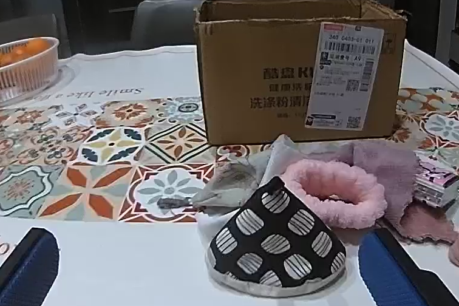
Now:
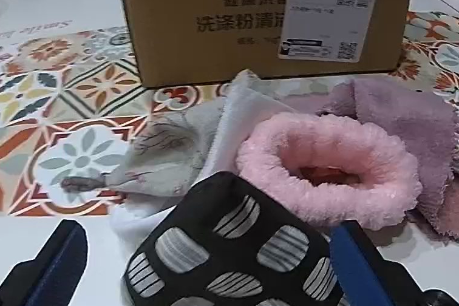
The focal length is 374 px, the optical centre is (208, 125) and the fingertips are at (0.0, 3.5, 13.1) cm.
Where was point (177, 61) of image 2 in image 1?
[235, 127]
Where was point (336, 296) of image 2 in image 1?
[332, 255]
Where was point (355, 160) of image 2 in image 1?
[346, 188]
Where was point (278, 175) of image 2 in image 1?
[300, 193]
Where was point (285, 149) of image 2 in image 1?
[305, 180]
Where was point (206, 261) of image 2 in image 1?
[262, 227]
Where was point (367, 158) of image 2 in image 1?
[352, 186]
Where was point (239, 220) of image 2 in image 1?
[280, 203]
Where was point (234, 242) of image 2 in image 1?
[277, 215]
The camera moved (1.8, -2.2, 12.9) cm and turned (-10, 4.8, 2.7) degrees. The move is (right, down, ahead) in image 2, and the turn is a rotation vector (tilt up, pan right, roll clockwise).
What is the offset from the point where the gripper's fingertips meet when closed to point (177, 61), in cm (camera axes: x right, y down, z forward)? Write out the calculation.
Match in image 1: (235, 127)
Lens distortion: small
Without the rotation = (235, 127) rotated by (10, -4.8, -2.7) degrees = (202, 61)
Disparity in x = 202 - 177 = 25 px
Pixels from centre = 202 - 208 = -6 px
Depth = (focal length × move right - pixels from centre × move ahead) / disparity = (374 × 1.8 - (-6) × 12.9) / 25 = (673.2 - (-77.4)) / 25 = 750.6 / 25 = 30.0 cm
Right of the camera ≈ -2.5 cm
Down from the camera ≈ -5.3 cm
Offset = (right, down, depth) - fingertips = (-2.5, -5.3, 30.0) - (0.0, 3.5, 13.1) = (-2.5, -8.8, 16.9) cm
If I closed now, would that point be between the fingertips? no
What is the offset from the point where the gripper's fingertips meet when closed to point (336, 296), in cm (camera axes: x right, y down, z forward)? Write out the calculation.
Match in image 1: (332, 255)
Lens distortion: large, but it mostly cancels out here
Without the rotation = (332, 255) rotated by (10, -4.8, -2.7) degrees = (298, 178)
Disparity in y = 178 - 296 = -118 px
Pixels from centre = 178 - 125 = 53 px
Depth = (focal length × move down - pixels from centre × move ahead) / disparity = (374 × (-2.2) - 53 × 12.9) / (-118) = (-822.8 - 683.7) / (-118) = -1506.5 / (-118) = 12.8 cm
Right of the camera ≈ 5.0 cm
Down from the camera ≈ 6.6 cm
Offset = (right, down, depth) - fingertips = (5.0, 6.6, 12.8) - (0.0, 3.5, 13.1) = (5.0, 3.1, -0.3) cm
If I closed now, would that point be between the fingertips? no
